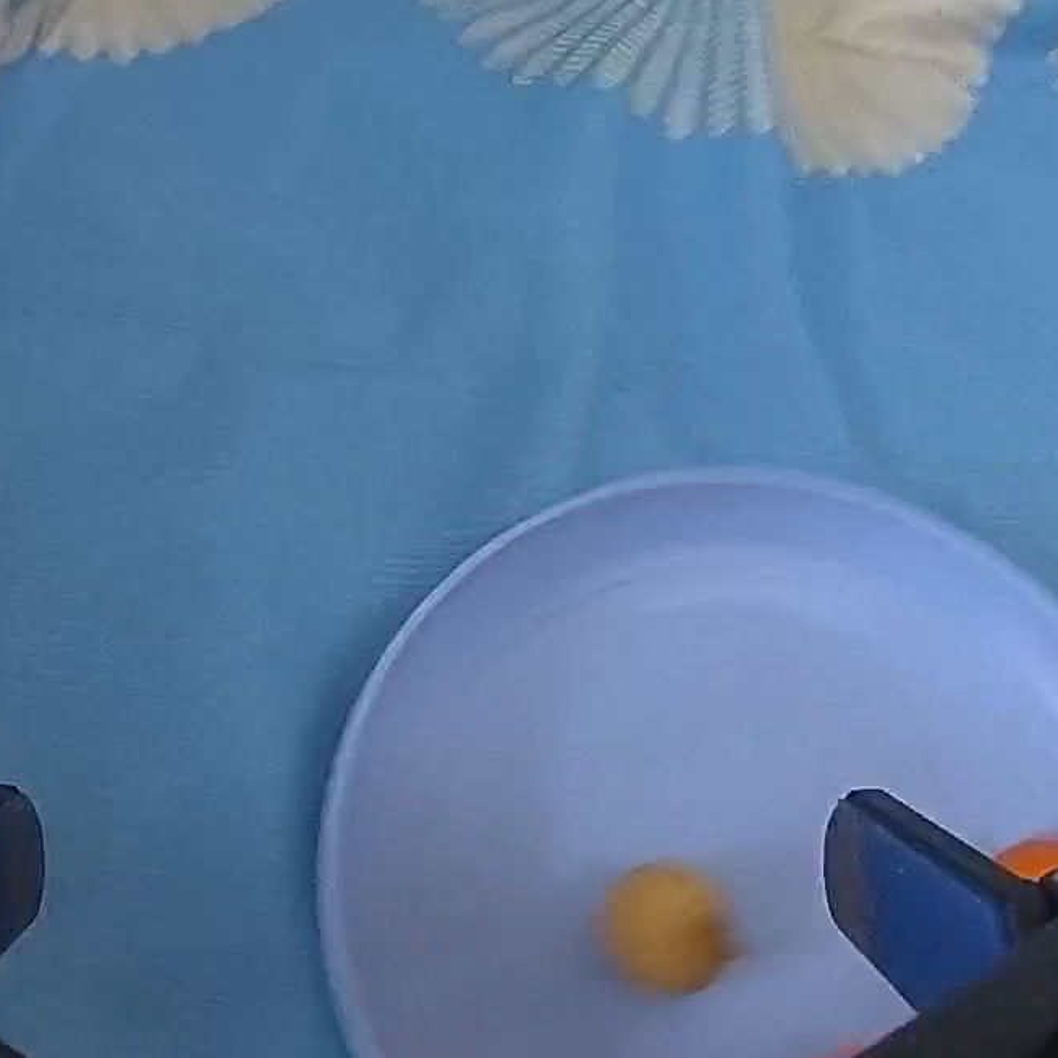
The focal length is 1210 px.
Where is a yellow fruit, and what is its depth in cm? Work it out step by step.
Position in the image: (664, 922)
Opposite edges: (604, 939), (729, 918)
Apparent size = √((729 − 604)² + (939 − 918)²) = 127 px
True size ≈ 2.5 cm
Depth = focal length × true size ÷ apparent size = 1210 × 2.5 ÷ 127 = 23.8 cm
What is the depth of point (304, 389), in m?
0.31
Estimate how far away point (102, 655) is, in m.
0.26
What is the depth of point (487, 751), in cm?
24.6
